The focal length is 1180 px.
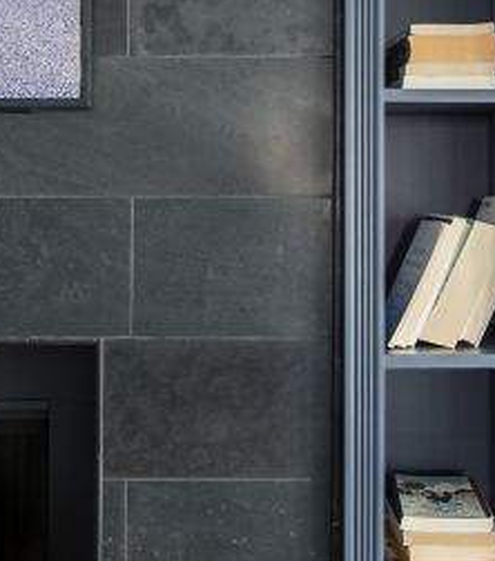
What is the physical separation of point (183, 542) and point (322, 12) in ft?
2.76

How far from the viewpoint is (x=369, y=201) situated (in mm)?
1703

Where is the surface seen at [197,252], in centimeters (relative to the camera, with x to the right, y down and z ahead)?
(-8, -4, 180)

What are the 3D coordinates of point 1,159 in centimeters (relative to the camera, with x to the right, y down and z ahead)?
(-38, -19, 179)

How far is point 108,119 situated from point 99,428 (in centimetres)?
48

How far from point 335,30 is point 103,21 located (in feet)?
1.16

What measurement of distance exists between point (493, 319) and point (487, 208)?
0.82 feet

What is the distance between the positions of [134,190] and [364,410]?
0.48 m

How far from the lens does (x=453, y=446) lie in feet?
6.49

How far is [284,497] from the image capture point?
5.96 feet

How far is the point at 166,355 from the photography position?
1807 millimetres

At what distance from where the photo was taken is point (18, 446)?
197 cm

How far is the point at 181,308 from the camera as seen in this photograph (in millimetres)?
1806

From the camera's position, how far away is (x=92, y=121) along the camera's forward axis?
1.79 meters

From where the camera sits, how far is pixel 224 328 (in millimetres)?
1807

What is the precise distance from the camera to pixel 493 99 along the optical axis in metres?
1.69

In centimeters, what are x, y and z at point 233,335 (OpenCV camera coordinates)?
(-2, 8, 181)

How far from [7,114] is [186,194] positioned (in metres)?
0.30
